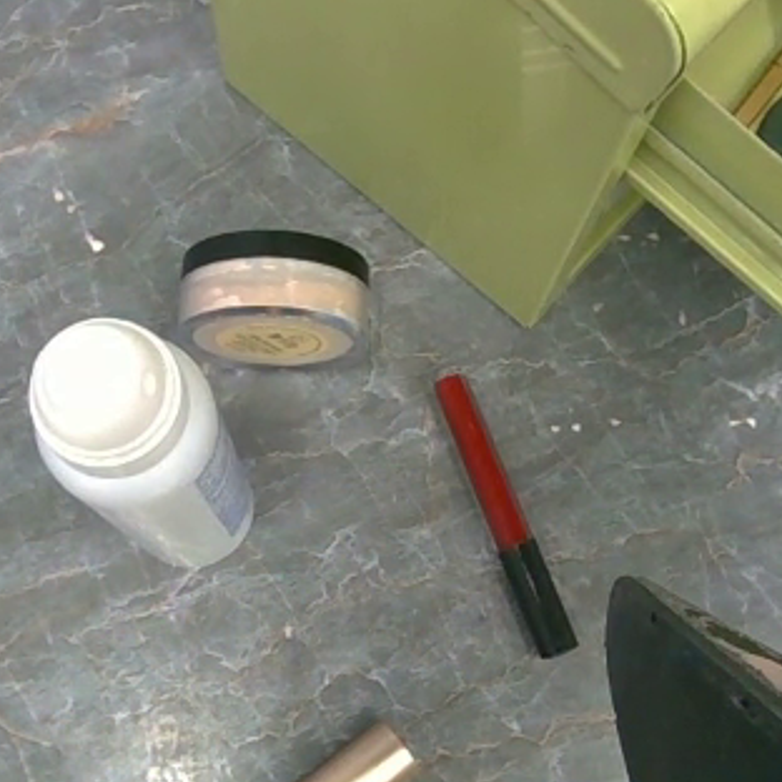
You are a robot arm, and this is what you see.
Input: Reading the picture like a line of English text, which of the rose-gold tube or the white bottle at (134,444) would you reach last?
Output: the rose-gold tube
Input: In a Ken Burns effect going from the white bottle at (134,444) to the rose-gold tube, does the view drift right or left?
Output: right
Input: If the photo is rotated 90 degrees clockwise, which ends up farther right: the tan compact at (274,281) or the white bottle at (134,444)?
Output: the tan compact
